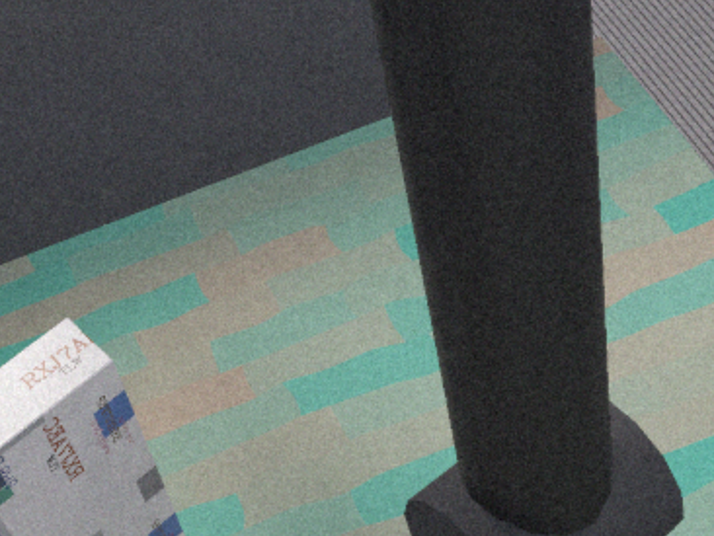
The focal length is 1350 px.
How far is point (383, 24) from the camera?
375 millimetres

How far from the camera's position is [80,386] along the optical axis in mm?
619

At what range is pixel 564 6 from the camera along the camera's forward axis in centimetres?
36.4

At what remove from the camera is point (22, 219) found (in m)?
1.13
